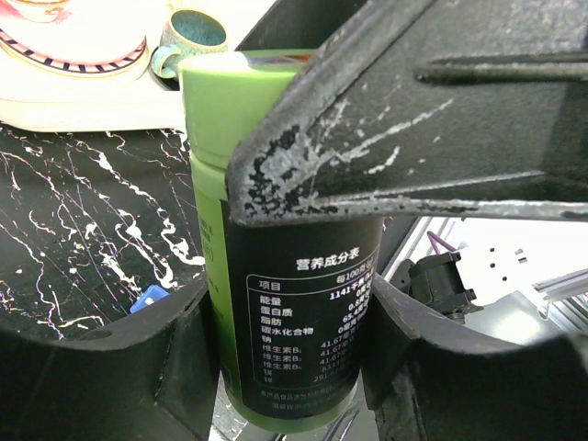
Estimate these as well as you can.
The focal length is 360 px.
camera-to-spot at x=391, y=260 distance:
0.60 m.
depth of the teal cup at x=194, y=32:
0.58 m.
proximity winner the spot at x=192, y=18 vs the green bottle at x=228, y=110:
The green bottle at x=228, y=110.
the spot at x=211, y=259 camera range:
0.09 m.
